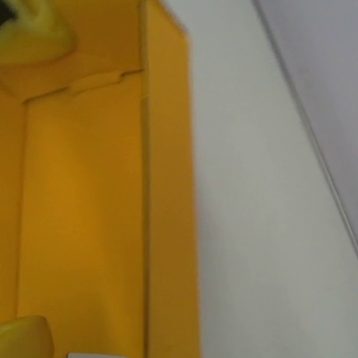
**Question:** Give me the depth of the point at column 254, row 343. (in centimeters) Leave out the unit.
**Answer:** 35.8

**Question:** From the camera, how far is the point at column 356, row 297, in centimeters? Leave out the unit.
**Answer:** 48.4

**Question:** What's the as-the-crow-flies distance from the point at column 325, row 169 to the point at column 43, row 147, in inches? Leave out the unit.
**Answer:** 18.6

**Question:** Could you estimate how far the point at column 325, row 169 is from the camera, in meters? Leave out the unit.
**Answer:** 0.538

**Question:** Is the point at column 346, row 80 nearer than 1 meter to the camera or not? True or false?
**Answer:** true

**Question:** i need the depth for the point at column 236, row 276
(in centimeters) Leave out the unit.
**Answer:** 37.2

